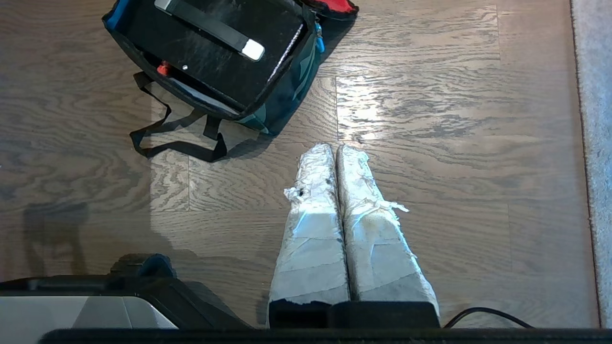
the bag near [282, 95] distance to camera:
0.517 m
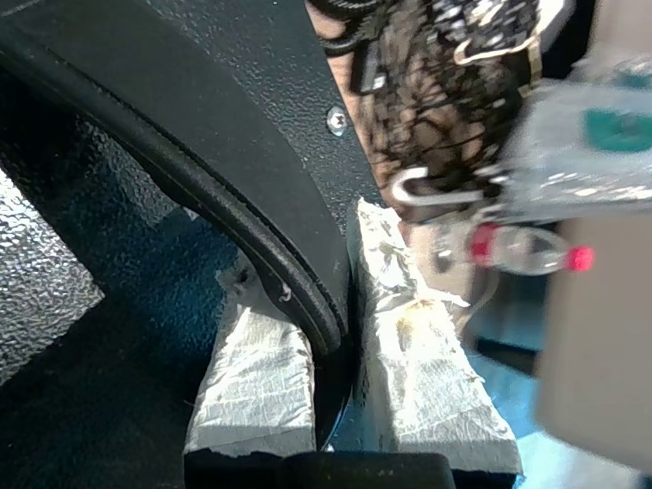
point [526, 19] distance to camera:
0.819 m
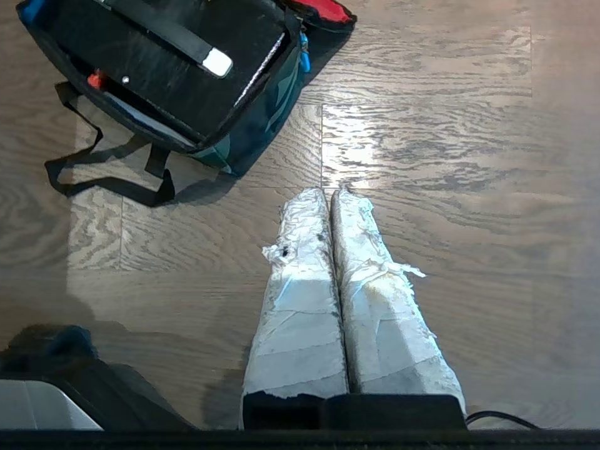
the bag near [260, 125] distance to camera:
0.537 m
